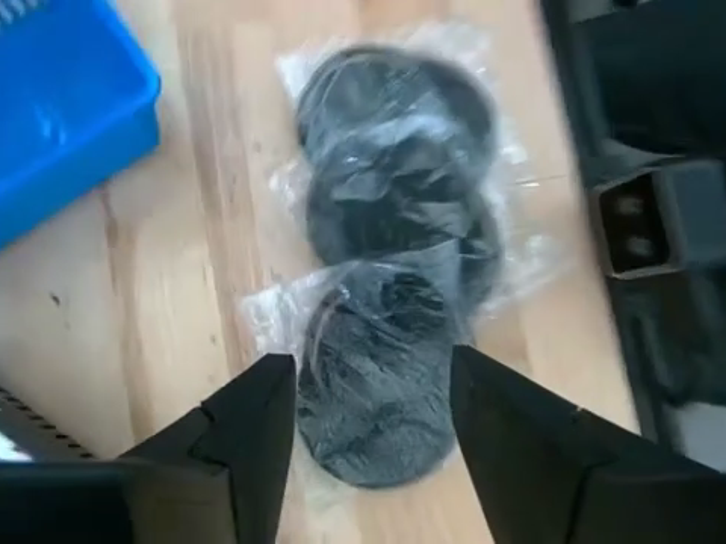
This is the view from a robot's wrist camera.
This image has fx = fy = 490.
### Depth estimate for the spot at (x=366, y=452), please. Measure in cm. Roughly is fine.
around 23 centimeters

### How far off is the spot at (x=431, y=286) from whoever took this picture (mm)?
around 231 millimeters

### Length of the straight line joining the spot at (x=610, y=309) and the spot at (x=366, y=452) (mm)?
around 149 millimeters

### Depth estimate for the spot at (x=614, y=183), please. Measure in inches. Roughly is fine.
around 9 inches

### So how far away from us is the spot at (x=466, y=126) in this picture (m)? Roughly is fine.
around 0.26 meters

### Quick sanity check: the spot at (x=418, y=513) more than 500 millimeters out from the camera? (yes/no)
no

